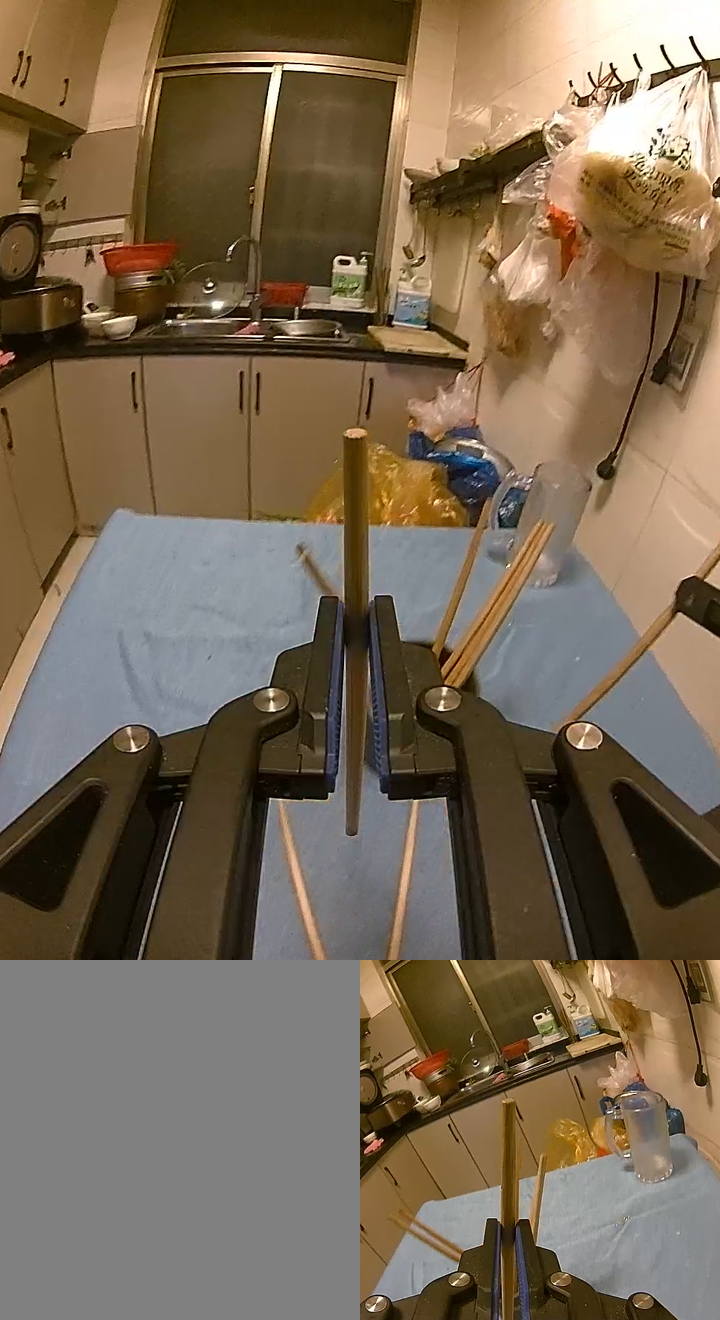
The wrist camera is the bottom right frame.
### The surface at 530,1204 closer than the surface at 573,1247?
nope

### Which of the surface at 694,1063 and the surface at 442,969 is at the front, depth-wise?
the surface at 694,1063

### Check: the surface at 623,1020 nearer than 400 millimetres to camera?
nope

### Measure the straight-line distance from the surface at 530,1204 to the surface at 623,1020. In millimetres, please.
790 millimetres

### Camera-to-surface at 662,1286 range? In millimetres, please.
284 millimetres

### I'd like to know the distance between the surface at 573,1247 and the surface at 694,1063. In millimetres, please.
563 millimetres

